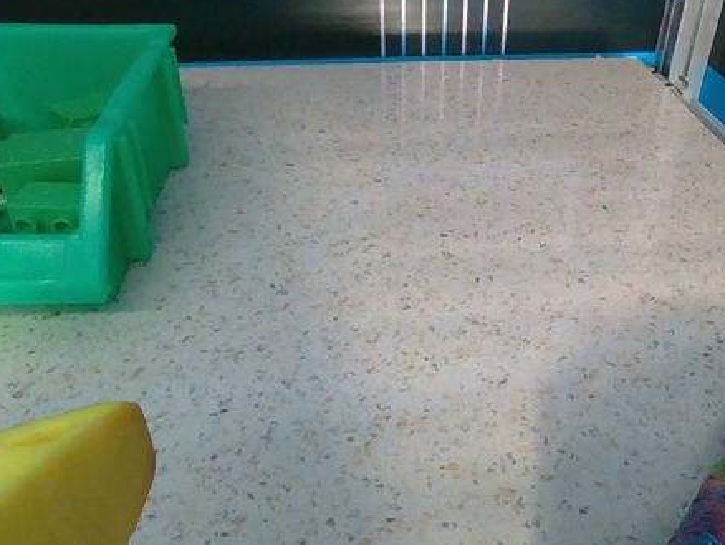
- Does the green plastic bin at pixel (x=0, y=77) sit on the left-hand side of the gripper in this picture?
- Yes
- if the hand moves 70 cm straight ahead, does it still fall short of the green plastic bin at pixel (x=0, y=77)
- No
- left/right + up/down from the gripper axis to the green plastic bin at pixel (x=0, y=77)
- Left by 27.1 cm, down by 3.1 cm
